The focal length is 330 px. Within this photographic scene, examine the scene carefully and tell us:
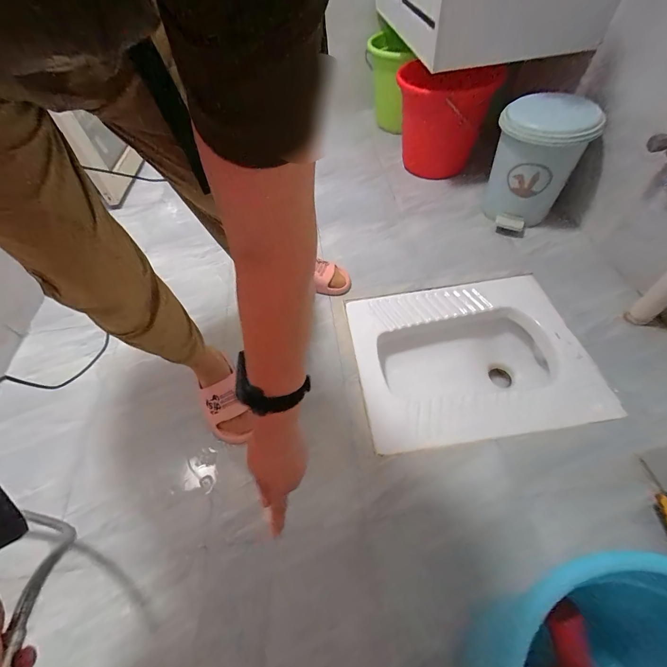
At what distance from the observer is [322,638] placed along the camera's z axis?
1.818ft

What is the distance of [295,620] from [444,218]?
1.259 meters

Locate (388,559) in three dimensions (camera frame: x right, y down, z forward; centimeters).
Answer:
(10.1, 42.0, 60.6)

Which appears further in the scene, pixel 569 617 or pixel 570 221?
pixel 570 221

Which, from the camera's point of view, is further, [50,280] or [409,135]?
[409,135]

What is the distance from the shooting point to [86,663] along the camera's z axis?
513mm

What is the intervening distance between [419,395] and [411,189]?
858mm

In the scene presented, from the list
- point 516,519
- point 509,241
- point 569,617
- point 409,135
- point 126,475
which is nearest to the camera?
point 569,617

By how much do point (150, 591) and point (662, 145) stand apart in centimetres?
135.5

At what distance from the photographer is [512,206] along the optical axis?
0.993 metres

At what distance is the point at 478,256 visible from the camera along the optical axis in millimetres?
1102

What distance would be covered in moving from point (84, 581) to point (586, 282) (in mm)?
1479

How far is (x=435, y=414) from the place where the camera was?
0.743m

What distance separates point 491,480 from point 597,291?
765 mm

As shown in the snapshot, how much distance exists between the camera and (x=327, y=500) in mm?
681

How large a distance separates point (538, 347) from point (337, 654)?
79.8 cm

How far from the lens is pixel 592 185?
96.6 centimetres

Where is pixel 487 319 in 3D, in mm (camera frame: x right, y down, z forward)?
(408, -37, 864)

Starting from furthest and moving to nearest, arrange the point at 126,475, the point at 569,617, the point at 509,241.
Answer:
1. the point at 509,241
2. the point at 126,475
3. the point at 569,617

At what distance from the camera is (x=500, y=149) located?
0.976 metres

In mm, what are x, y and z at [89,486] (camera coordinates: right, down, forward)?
(-500, 313, 669)

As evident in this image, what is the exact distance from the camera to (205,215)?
71.0 centimetres
